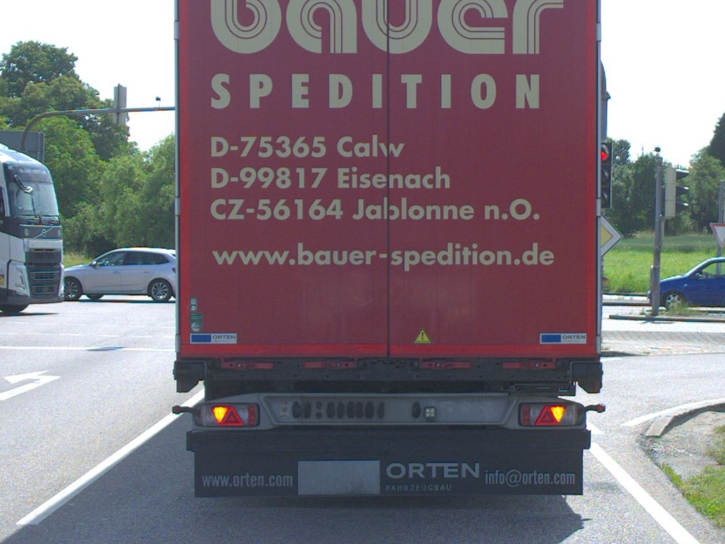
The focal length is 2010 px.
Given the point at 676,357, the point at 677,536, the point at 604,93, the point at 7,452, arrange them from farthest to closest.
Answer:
the point at 676,357
the point at 7,452
the point at 604,93
the point at 677,536

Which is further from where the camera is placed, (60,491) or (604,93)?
(60,491)

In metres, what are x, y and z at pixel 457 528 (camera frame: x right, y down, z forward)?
(0.55, 1.47, 11.55)

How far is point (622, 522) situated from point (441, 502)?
1.13m

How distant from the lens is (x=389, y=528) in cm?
1147

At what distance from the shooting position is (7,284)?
44335mm

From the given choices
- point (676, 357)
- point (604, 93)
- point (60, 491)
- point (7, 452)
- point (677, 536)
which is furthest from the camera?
point (676, 357)

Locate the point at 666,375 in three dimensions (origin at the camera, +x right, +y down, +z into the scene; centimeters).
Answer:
(395, 134, 2598)

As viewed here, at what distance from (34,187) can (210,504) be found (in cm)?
3308

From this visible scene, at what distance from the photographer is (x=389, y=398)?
14.1 metres

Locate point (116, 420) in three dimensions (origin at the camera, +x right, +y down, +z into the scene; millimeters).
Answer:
(-2276, 1362, 18640)

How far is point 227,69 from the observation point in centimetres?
1188

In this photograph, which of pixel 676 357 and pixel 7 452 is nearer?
pixel 7 452

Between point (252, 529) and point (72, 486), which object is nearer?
point (252, 529)

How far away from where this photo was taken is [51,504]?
1241 cm

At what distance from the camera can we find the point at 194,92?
1188cm

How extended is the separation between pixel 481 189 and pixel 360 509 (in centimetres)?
209

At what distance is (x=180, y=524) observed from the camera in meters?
11.6

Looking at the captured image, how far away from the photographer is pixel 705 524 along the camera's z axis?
1179cm

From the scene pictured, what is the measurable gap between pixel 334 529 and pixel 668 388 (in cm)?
1289

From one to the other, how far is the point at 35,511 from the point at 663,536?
3739 millimetres

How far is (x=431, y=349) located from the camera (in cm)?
1192

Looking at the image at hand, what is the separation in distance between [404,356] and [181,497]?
189 cm
